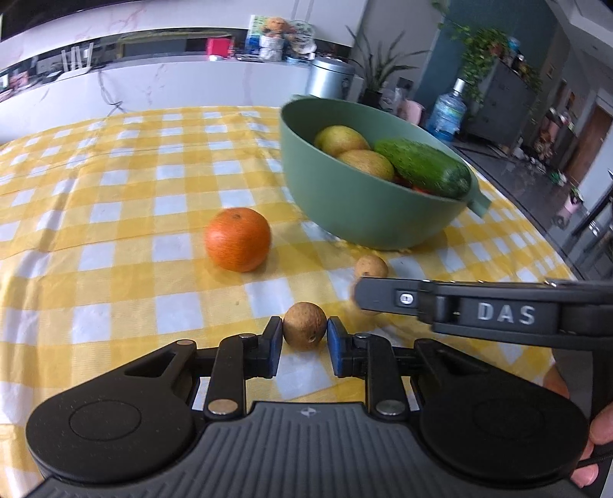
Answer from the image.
| estimated depth of the orange seen at column 238, row 239 | 0.178m |
| estimated depth of the yellow checked tablecloth seen at column 115, row 215 | 0.208m |
| estimated depth of the metal bin seen at column 330, row 77 | 1.318m |
| estimated depth of the spot at column 186, row 357 | 0.087m |
